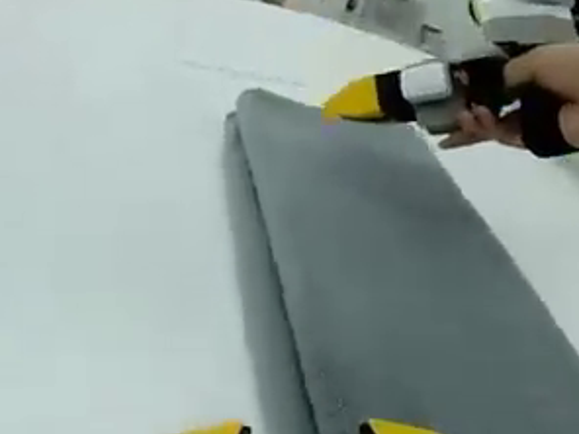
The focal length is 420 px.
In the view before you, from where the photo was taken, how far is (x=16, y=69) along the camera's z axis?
32.2cm

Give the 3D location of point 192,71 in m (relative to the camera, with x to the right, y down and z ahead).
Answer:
(-0.106, -0.158, 0.422)

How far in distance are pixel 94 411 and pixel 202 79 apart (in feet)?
1.16

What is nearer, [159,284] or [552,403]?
[552,403]

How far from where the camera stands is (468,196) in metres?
0.38

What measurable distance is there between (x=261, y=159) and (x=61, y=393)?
181mm

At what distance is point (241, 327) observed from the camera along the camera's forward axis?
0.18m

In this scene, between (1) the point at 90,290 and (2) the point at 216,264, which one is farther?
(2) the point at 216,264

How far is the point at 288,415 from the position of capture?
15.3 cm

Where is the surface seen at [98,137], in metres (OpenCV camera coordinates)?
(-0.136, -0.057, 0.270)

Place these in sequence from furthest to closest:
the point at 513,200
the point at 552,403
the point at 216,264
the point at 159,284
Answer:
1. the point at 513,200
2. the point at 216,264
3. the point at 159,284
4. the point at 552,403

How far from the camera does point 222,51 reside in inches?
20.03

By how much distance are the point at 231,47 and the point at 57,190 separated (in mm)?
392

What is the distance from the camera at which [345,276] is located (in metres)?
0.18

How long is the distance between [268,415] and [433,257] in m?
0.11

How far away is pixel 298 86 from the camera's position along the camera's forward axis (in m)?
0.48

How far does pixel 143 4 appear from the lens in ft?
2.09
